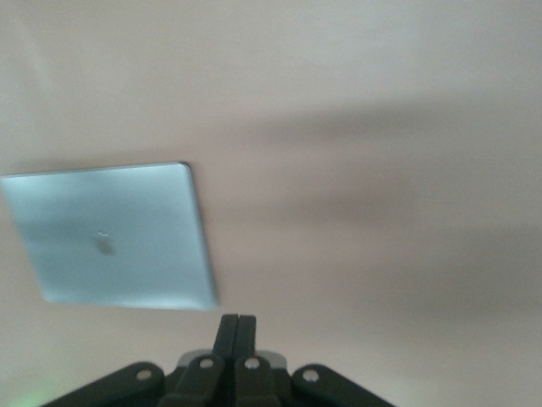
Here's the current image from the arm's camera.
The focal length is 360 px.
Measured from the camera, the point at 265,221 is 44.4 cm away.
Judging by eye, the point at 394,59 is 35.4 cm from the camera.
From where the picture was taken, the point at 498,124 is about 35.5 cm away.
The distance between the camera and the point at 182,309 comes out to 52.1 cm.
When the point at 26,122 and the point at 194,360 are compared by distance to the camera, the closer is the point at 194,360.
